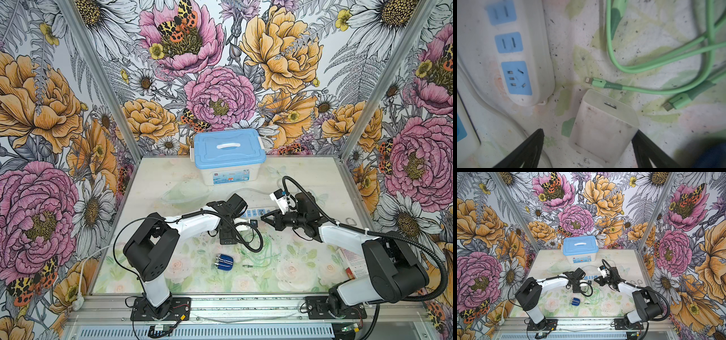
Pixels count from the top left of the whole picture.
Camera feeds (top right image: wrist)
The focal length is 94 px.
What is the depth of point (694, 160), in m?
0.101
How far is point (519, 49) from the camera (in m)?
0.089
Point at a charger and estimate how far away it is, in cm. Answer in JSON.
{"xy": [602, 126], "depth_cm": 8.4}
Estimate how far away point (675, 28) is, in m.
0.078
